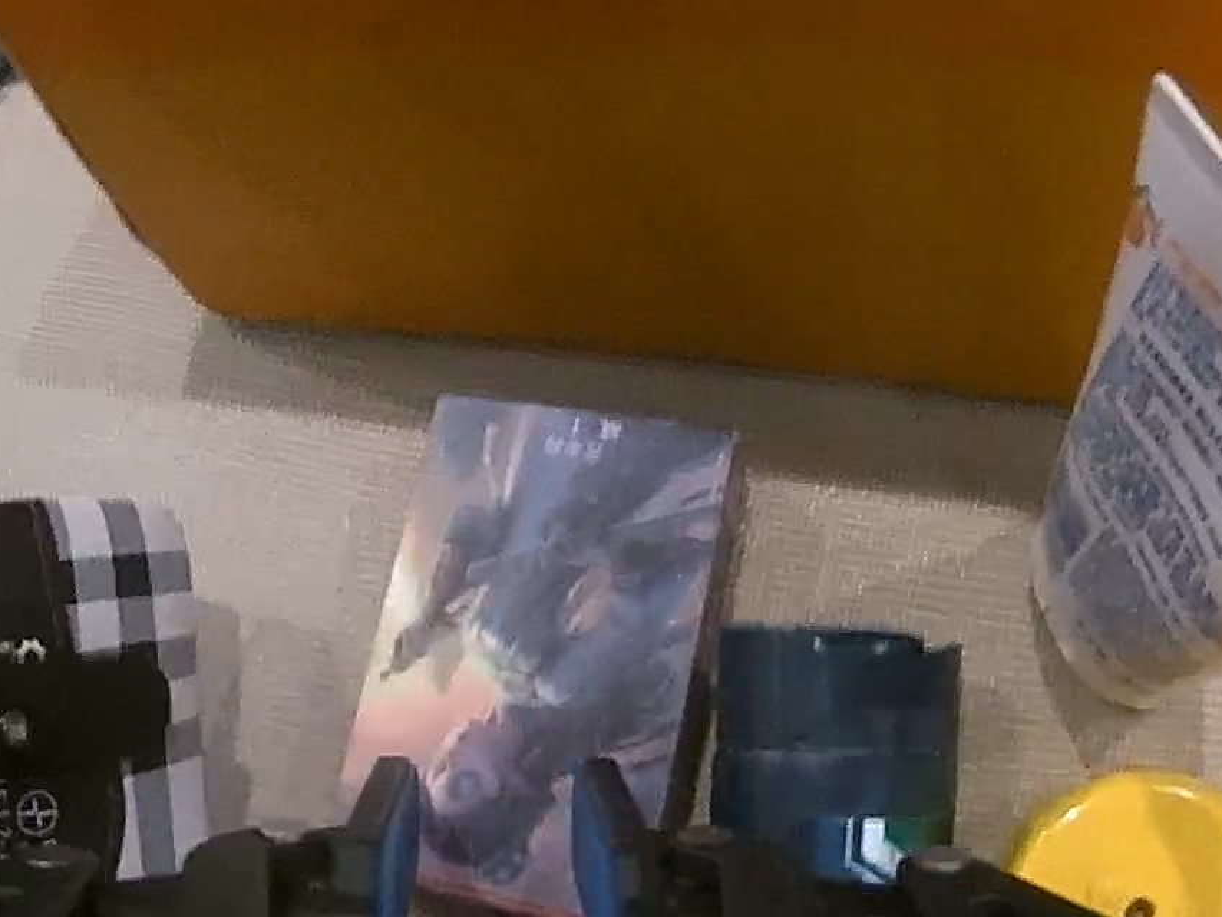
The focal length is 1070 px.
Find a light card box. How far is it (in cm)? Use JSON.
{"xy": [548, 626], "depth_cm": 17.8}
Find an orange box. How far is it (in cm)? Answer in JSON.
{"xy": [663, 52], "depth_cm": 13.4}
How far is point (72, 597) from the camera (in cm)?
17.0
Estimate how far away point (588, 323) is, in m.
0.21
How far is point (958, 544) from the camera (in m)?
0.19
